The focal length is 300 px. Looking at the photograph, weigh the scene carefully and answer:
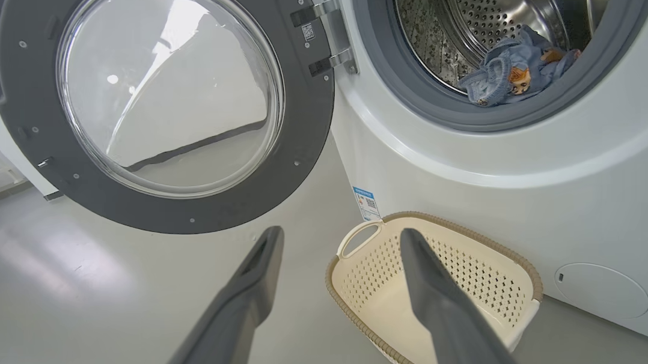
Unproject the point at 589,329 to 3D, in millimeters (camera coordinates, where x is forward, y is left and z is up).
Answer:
(401, -390, -217)

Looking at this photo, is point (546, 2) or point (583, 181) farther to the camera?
point (546, 2)

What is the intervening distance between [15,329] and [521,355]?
1.363m

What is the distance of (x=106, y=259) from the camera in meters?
1.076

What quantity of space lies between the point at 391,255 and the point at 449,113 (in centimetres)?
29.5

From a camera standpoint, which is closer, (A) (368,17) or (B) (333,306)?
(A) (368,17)

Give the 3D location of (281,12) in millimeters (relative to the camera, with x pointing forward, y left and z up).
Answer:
(410, 59, 233)

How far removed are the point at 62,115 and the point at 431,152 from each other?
20.38 inches

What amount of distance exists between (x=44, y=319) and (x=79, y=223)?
0.700 m

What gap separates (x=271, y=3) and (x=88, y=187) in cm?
36.6

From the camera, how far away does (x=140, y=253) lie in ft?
3.361

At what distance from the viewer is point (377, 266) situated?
56.9 centimetres

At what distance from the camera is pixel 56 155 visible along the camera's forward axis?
39.4 cm

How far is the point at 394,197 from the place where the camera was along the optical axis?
1.933 feet

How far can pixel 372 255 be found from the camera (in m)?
0.557

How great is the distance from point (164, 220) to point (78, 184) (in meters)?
0.126

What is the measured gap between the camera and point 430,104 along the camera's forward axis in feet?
1.401

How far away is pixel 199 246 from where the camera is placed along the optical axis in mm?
950

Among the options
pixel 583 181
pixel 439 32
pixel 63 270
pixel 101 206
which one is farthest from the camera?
pixel 63 270

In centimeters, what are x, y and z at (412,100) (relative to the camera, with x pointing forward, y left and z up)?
(44.5, -13.4, 12.3)

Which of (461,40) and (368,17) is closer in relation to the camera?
(368,17)

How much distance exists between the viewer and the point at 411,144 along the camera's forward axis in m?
0.491

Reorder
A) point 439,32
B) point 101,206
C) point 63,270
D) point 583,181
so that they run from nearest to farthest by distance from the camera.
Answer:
point 583,181, point 101,206, point 439,32, point 63,270
